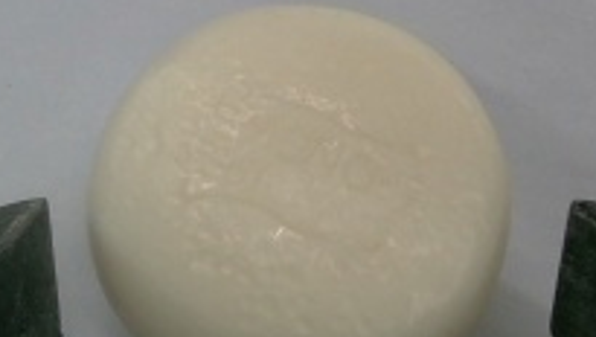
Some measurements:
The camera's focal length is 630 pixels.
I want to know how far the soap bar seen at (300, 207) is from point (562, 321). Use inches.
1.6 inches
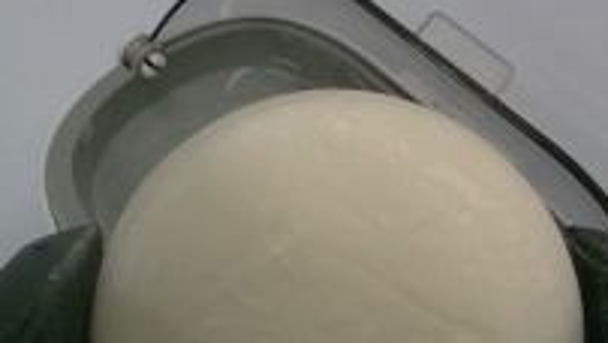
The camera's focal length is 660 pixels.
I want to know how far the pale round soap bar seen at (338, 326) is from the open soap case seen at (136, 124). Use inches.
4.1 inches
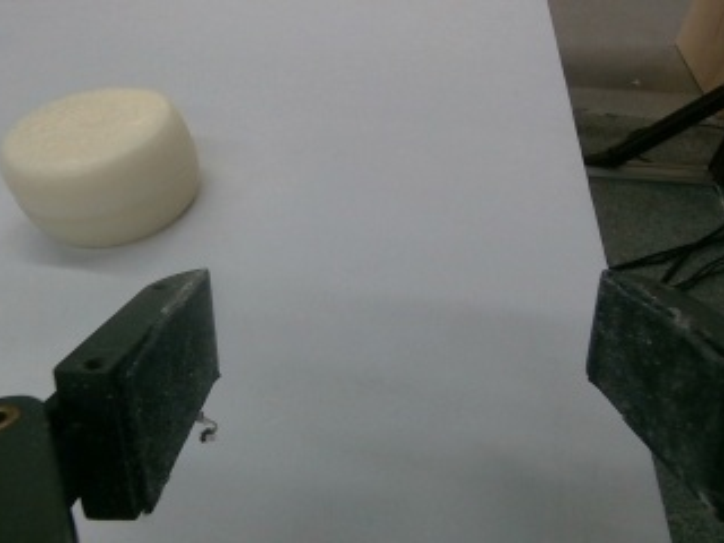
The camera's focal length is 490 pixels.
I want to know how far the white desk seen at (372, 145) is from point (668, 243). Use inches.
39.6 inches
